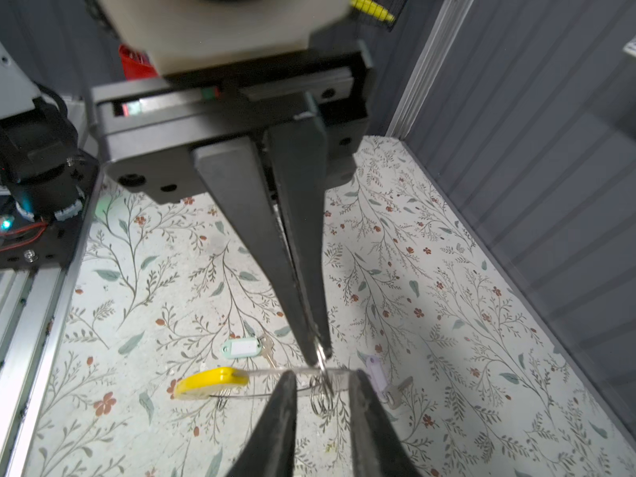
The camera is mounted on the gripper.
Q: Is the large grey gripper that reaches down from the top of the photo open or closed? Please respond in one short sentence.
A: The gripper's fingertips are closed together.
Q: Which is more close to camera, the pale green tag at column 242, row 347 or point column 189, row 139?
A: point column 189, row 139
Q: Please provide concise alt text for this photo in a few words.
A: Robot gripper above a floral-patterned tabletop
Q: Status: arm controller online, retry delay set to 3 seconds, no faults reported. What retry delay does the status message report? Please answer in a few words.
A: 3 seconds
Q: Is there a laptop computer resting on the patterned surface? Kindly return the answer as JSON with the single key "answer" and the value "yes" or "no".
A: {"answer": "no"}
